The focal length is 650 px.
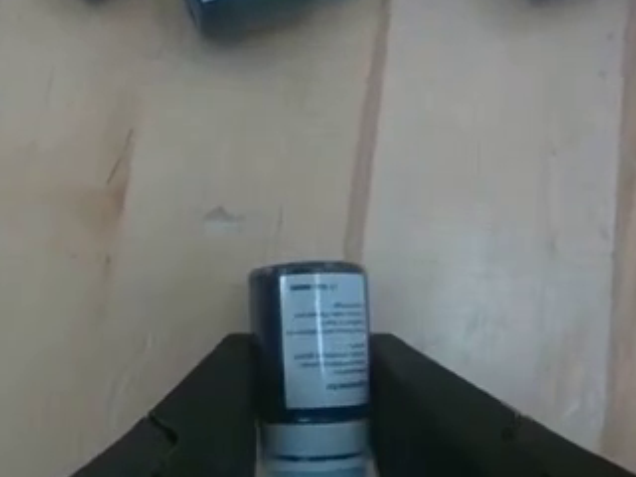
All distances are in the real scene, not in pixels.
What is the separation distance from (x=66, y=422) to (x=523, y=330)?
0.081m

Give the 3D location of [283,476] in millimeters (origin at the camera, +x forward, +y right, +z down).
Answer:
(95, -5, 35)

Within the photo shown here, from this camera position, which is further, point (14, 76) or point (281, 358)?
point (14, 76)

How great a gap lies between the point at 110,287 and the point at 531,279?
0.074m

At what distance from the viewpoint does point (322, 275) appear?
0.097 m

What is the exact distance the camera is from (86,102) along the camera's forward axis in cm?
11.7

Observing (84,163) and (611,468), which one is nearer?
(611,468)

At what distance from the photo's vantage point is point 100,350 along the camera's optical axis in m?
0.110

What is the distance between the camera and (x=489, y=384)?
11.4 centimetres

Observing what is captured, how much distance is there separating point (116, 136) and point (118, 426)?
5.2 cm

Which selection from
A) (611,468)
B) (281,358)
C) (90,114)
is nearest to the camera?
(611,468)

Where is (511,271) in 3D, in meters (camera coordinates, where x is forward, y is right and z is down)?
(0.117, 0.033, 0.006)

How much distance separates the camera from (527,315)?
116mm

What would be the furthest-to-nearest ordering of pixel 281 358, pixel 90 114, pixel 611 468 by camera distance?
pixel 90 114 > pixel 281 358 > pixel 611 468

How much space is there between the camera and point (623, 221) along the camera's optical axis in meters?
0.120

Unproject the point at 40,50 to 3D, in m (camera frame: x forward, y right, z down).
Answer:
(0.118, -0.053, -0.036)

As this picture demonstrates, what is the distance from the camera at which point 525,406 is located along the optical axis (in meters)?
0.114

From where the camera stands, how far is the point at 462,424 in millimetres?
75

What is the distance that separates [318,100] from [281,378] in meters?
0.053

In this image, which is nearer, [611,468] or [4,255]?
[611,468]

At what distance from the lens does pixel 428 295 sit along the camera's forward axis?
0.379 feet

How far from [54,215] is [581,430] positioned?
99 millimetres

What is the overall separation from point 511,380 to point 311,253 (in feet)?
0.133
